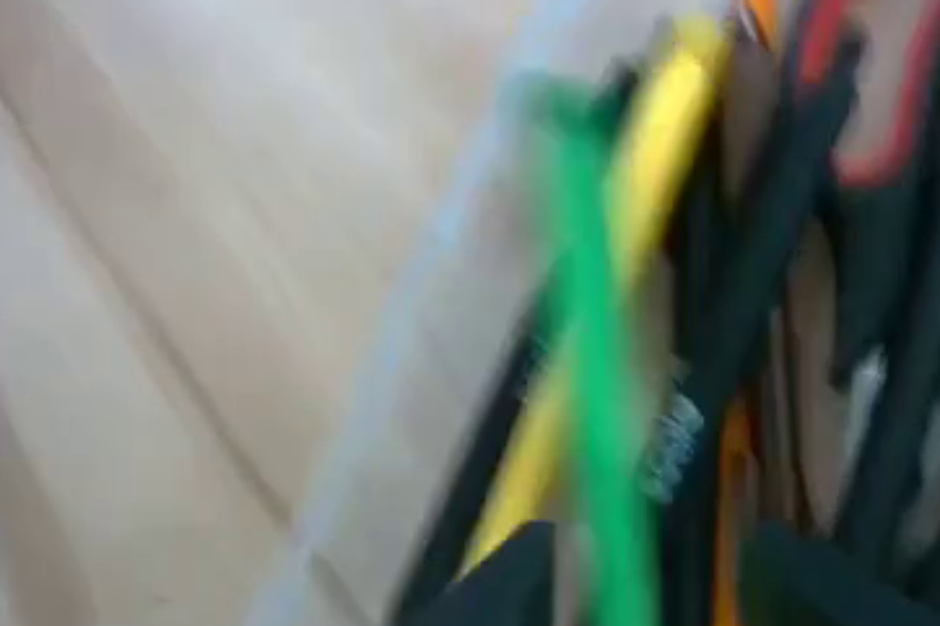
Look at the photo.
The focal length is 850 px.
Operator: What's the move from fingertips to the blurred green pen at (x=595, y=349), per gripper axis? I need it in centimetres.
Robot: left: 0.9 / up: 1.9 / forward: 3.7
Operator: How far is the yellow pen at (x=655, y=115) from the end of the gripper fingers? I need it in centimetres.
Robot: 8.1
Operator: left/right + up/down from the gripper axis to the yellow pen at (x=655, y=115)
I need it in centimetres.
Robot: right: 0.1 / up: 5.4
